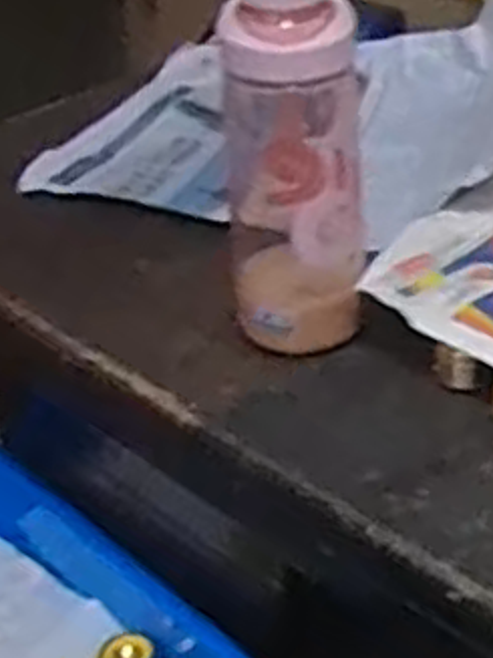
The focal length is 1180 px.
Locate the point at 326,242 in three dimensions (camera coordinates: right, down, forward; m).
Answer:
(0.044, -0.047, 0.642)

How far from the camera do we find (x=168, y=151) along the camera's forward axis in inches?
35.18

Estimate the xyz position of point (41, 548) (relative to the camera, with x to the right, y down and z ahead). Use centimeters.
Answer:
(-16.7, 17.9, 101.9)

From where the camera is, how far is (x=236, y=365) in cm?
65.7

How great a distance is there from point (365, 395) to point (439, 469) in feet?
0.221

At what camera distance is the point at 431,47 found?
3.008 feet

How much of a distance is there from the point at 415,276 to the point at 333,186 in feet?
0.226

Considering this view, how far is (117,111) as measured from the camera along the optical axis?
946 millimetres

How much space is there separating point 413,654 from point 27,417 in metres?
0.324

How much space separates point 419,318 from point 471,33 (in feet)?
1.202

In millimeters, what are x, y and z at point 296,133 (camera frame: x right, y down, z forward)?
(29, -112, 676)

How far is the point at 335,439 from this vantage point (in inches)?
23.92

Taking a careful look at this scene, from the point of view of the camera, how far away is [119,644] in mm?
851

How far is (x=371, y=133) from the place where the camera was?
2.927 ft

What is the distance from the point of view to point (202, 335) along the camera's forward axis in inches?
27.10

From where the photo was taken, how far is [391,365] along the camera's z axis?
652 millimetres
